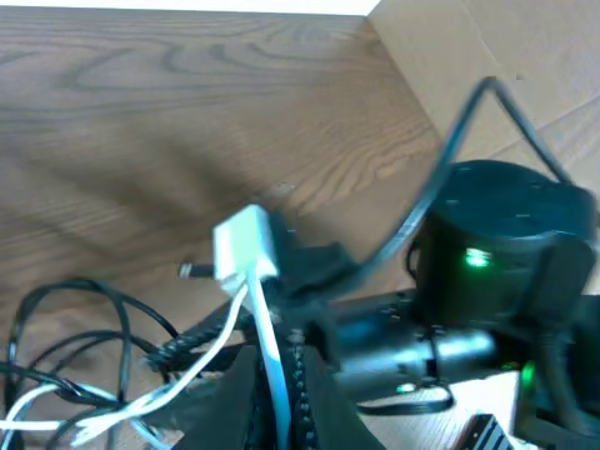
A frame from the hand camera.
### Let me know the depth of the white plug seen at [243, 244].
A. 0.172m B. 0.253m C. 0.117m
A.

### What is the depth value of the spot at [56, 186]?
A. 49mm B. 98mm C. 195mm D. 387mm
D.

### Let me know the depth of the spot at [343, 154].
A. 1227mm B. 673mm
B.

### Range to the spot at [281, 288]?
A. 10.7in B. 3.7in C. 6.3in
C.

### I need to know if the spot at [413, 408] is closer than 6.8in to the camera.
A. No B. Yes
A.

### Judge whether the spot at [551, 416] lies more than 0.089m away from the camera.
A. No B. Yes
B.

